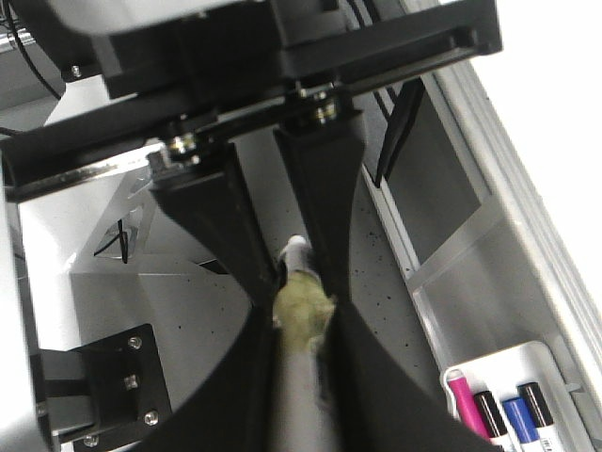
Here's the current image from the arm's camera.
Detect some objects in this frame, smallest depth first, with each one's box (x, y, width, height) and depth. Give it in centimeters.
- blue marker: [502, 397, 42, 55]; 35.6 cm
- pink marker: [447, 370, 42, 72]; 35.7 cm
- white plastic tray: [441, 341, 153, 111]; 37.1 cm

